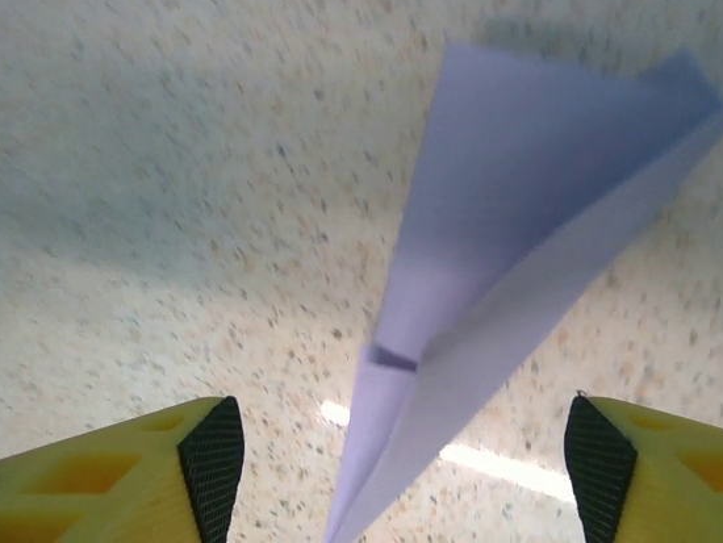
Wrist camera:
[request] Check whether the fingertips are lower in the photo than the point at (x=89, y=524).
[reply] no
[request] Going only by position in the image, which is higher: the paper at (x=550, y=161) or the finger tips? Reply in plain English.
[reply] In the image, the paper at (x=550, y=161) appears higher than the finger tips.
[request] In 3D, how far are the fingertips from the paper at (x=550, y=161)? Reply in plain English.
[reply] approx 100 mm
